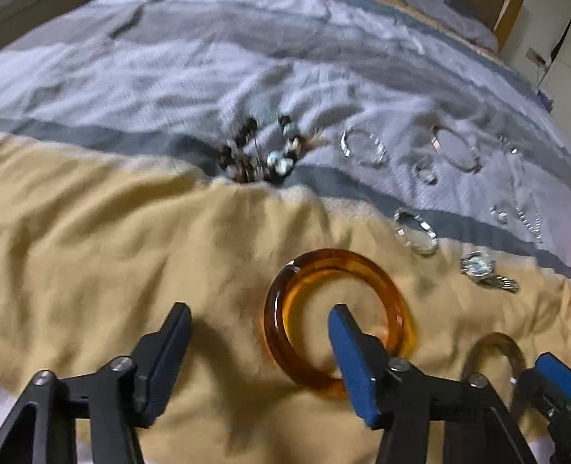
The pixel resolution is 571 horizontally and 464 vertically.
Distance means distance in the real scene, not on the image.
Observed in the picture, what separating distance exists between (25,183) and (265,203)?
0.181 meters

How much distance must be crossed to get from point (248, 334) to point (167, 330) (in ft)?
0.148

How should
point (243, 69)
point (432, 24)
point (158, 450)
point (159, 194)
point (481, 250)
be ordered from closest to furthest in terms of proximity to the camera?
point (158, 450), point (159, 194), point (481, 250), point (243, 69), point (432, 24)

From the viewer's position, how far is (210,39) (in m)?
0.286

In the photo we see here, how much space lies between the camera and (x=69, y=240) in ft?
0.429

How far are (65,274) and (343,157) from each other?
202mm

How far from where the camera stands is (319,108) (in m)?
0.231

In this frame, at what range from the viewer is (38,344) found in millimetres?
100

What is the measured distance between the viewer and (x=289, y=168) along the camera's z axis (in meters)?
0.188

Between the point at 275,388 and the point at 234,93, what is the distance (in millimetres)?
222

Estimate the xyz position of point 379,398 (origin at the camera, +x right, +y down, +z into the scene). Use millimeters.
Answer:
(27, 46, 66)

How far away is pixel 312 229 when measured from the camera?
164 millimetres

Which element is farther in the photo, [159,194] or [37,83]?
[37,83]

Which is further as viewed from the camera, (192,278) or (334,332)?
(192,278)

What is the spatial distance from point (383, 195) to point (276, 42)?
10.20 inches

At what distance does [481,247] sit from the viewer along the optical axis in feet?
0.628

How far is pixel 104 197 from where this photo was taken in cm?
14.8

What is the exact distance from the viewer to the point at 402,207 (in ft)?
0.643

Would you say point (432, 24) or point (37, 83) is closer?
point (37, 83)

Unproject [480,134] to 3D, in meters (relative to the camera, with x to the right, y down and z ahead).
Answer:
(0.267, -0.131, 0.301)

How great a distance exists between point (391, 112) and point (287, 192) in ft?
0.539

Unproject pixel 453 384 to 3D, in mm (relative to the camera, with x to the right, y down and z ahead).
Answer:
(53, 46, 67)

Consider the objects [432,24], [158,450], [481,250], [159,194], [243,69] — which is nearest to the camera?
[158,450]
